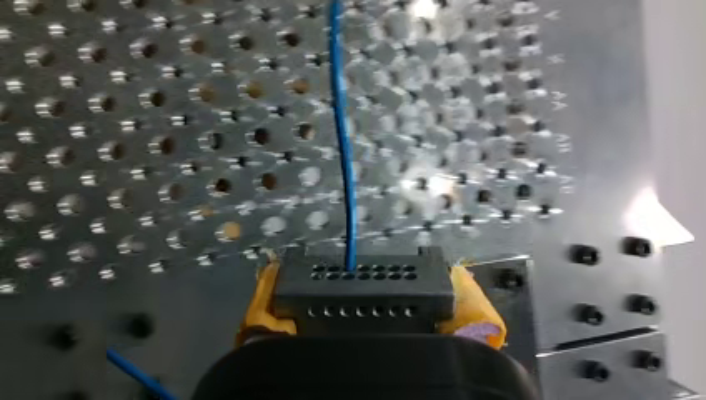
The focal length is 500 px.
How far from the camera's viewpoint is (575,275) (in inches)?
9.85

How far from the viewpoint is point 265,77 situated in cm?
21.7

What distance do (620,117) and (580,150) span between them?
26 millimetres

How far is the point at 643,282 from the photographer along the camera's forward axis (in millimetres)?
257

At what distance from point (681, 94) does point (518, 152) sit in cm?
9.8

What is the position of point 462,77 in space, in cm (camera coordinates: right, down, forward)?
(4.9, -6.3, 23.2)

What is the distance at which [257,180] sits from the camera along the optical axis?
0.721 feet

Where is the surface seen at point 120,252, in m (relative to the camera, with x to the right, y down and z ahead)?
(-0.099, 0.016, 0.213)

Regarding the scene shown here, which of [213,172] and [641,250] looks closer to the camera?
[213,172]

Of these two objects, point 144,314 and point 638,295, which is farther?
point 638,295

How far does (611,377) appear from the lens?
0.26 meters

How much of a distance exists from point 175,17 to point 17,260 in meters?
0.12

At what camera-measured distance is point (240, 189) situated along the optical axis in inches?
8.62

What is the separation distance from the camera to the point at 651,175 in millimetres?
253

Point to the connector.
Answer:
(363,289)

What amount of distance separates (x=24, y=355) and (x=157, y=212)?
0.265 ft

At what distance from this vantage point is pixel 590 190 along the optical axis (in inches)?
9.75

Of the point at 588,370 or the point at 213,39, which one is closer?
the point at 213,39
